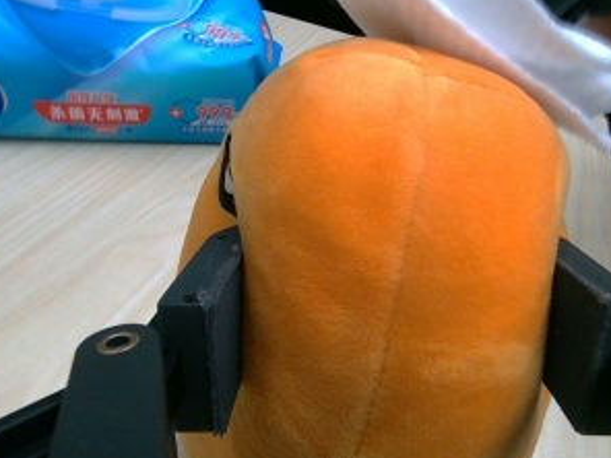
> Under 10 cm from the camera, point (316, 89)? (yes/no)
yes
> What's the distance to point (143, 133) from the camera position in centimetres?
28.0 cm
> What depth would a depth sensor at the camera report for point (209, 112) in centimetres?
27.4 cm
